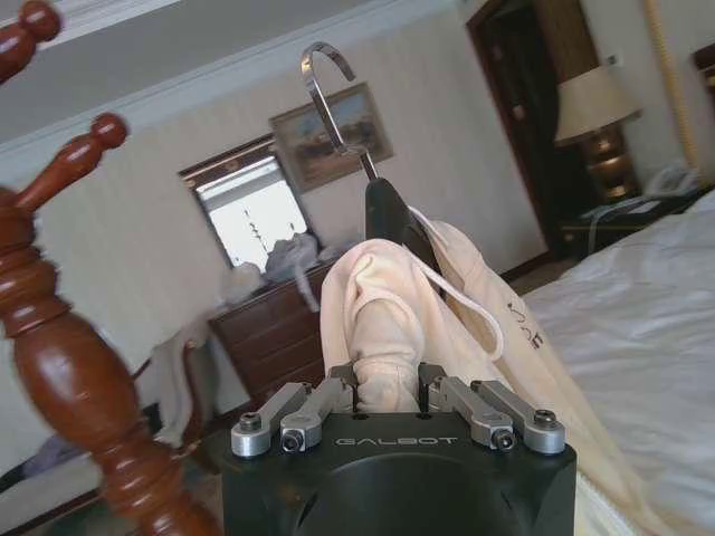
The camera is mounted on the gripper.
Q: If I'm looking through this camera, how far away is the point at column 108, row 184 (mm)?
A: 3133
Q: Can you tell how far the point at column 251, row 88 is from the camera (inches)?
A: 128.5
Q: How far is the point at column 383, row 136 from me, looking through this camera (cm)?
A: 349.0
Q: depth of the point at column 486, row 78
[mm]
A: 3571
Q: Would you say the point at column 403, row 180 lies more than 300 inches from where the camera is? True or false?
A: False
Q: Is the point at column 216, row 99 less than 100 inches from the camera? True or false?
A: False
